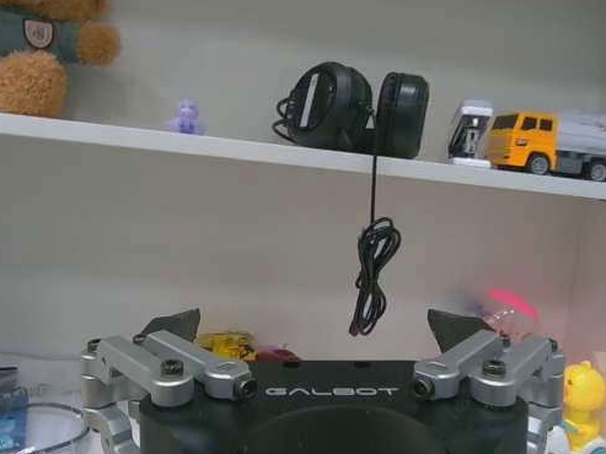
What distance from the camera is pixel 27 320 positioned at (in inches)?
26.58

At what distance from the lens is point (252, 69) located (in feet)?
2.25

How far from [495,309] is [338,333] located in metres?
0.25

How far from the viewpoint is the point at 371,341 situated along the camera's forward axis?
769 millimetres

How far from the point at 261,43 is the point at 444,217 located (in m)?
0.39

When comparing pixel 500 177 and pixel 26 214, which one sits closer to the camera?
pixel 500 177

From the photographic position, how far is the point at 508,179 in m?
0.52

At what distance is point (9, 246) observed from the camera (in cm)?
65.7

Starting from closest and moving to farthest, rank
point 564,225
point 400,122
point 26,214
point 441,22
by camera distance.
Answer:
point 400,122 → point 26,214 → point 441,22 → point 564,225

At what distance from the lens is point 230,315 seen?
72.3 cm

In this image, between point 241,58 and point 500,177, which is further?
point 241,58

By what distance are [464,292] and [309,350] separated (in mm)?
266

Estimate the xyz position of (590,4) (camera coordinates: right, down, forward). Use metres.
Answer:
(0.459, -0.356, 0.759)

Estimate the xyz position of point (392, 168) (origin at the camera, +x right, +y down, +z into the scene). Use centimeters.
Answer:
(9.1, -5.9, 48.9)

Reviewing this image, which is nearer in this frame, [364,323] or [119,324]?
[364,323]

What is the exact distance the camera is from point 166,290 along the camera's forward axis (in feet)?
2.30

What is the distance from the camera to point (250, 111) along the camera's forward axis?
27.28 inches

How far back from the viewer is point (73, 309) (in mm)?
683

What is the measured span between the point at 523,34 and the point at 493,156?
23.8cm

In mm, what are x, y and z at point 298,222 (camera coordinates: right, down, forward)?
(-7, -7, 720)

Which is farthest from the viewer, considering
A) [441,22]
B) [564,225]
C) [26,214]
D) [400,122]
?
[564,225]

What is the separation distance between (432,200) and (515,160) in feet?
0.50

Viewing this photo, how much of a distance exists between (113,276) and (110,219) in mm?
84
